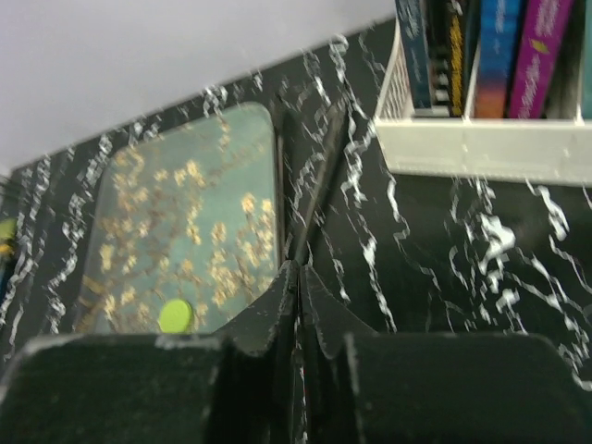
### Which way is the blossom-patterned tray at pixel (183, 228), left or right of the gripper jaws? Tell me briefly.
The blossom-patterned tray at pixel (183, 228) is positioned to the gripper's left.

